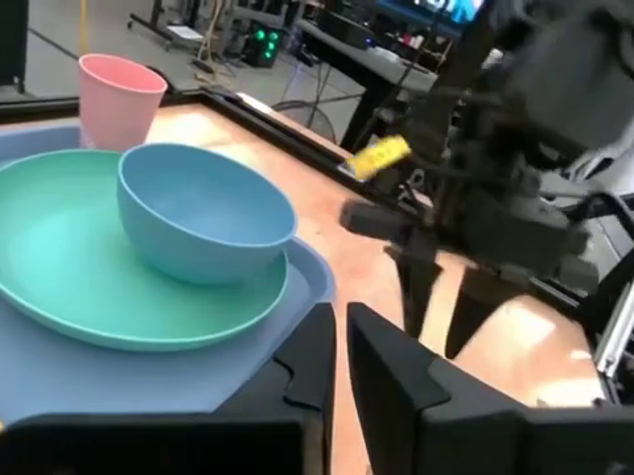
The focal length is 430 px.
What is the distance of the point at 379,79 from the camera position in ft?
3.641

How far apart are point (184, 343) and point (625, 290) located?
61.7cm

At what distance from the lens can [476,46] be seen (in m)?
0.593

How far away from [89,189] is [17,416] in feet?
0.736

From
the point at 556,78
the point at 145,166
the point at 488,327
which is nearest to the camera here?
the point at 556,78

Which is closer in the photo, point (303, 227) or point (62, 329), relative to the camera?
point (62, 329)

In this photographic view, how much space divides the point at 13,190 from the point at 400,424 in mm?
363

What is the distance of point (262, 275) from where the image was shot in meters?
0.383

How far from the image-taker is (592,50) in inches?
8.54

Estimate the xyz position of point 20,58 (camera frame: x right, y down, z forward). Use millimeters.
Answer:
(-1703, -1028, 2356)

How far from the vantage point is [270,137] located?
74.9 centimetres

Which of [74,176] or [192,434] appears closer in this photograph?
[192,434]

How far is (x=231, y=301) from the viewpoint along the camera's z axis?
35.5 cm

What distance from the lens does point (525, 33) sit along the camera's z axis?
0.262m

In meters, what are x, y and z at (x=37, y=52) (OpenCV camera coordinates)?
(-1.986, -1.320, 2.924)

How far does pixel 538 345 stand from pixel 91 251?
525mm

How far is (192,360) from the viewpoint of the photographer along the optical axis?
29.8 cm
